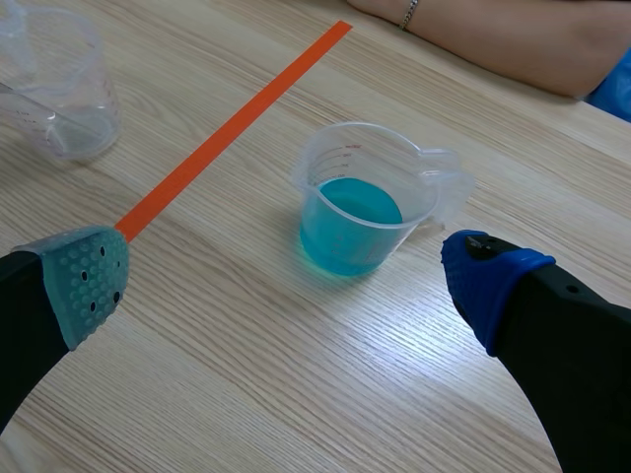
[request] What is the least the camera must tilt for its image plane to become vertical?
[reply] 61°
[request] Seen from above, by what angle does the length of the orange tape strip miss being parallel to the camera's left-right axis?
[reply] 58°
